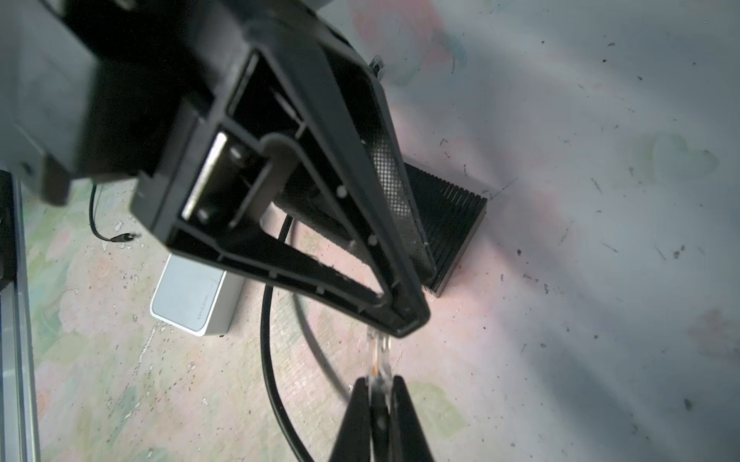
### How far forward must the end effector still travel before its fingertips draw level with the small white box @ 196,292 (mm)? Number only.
116

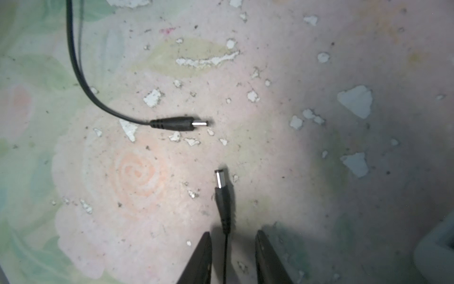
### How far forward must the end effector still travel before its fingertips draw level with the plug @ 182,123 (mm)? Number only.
29

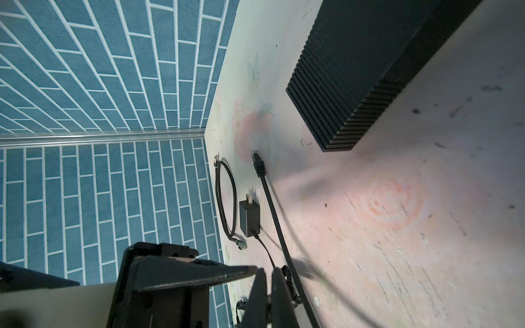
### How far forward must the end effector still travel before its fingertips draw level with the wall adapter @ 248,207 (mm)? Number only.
193

